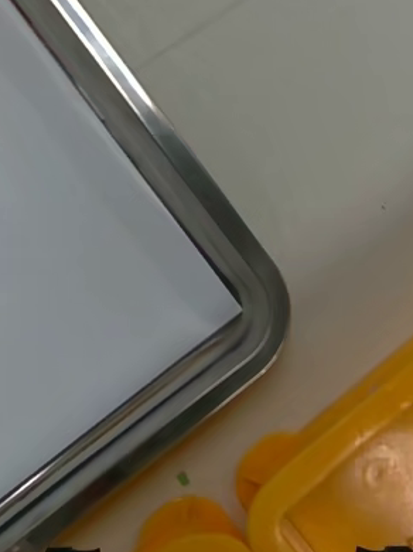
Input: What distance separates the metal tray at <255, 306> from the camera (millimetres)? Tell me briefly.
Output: The metal tray at <255, 306> sits 296 millimeters from the camera.
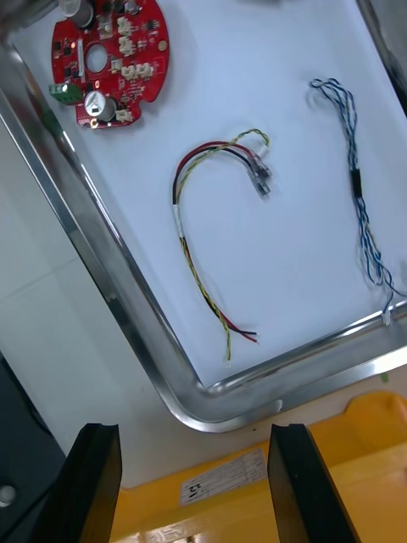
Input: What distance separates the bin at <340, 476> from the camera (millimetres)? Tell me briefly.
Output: The bin at <340, 476> sits 202 millimeters from the camera.
